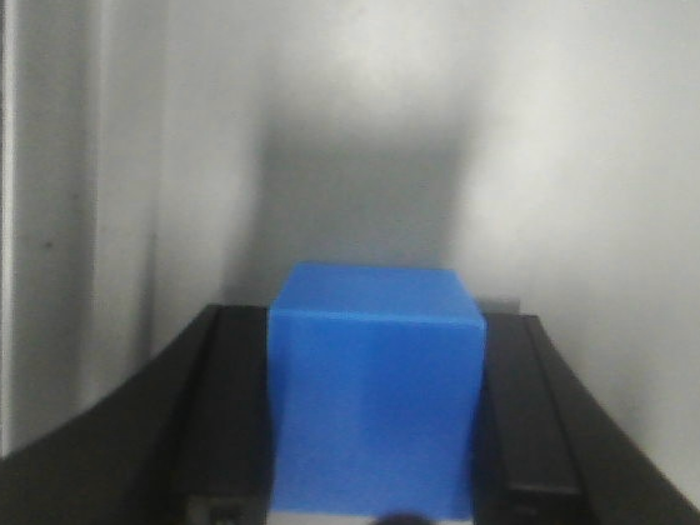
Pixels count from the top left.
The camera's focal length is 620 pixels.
In the real scene, the spot at <259, 146> and the spot at <535, 293> are separated by 2.6 in, point to point.
The spot at <259, 146> is at a depth of 4.9 in.
The distance between the lens and the spot at <535, 293> is 5.3 in.
